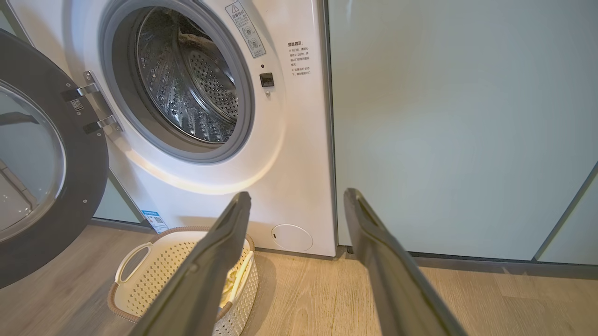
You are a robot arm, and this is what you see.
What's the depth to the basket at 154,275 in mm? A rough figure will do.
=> around 560 mm
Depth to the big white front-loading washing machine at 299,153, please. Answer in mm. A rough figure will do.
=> around 432 mm
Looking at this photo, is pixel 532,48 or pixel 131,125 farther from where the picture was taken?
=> pixel 131,125
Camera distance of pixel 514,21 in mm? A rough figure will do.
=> around 256 mm
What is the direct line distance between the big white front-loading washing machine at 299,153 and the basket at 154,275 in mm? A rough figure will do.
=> around 480 mm
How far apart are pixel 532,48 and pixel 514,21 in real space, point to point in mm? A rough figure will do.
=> around 43 mm
